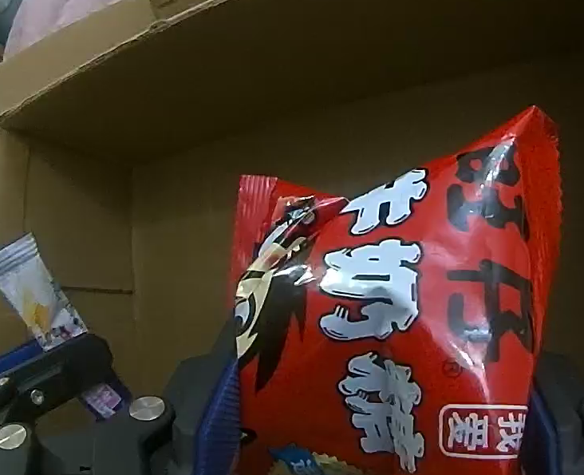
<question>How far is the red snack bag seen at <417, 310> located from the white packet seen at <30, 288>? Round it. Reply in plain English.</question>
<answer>The distance from the red snack bag seen at <417, 310> to the white packet seen at <30, 288> is 14 cm.</answer>
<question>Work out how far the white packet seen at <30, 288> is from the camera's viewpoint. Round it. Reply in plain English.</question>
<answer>In this image, the depth of the white packet seen at <30, 288> is roughly 16 cm.</answer>
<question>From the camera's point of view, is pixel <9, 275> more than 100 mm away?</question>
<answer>yes</answer>
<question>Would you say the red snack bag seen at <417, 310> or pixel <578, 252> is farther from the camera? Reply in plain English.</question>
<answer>Of the red snack bag seen at <417, 310> and pixel <578, 252>, the more remote from the camera is pixel <578, 252>.</answer>
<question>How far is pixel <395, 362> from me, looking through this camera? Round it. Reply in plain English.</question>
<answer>The camera sees pixel <395, 362> at a depth of 8 cm.</answer>
